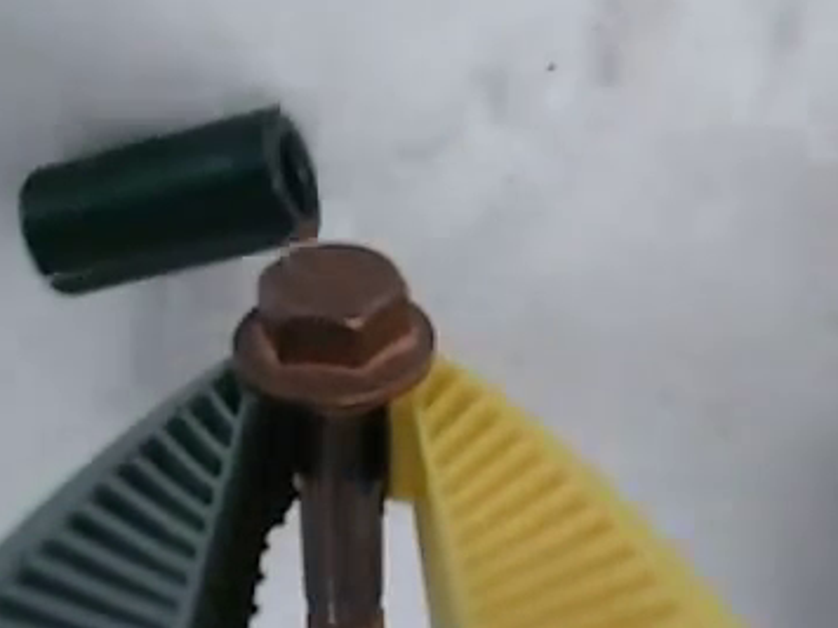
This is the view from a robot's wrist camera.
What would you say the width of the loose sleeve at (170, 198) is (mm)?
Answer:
18 mm.
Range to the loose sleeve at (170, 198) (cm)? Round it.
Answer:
13 cm.
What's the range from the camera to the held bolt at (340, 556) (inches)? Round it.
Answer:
5 in.
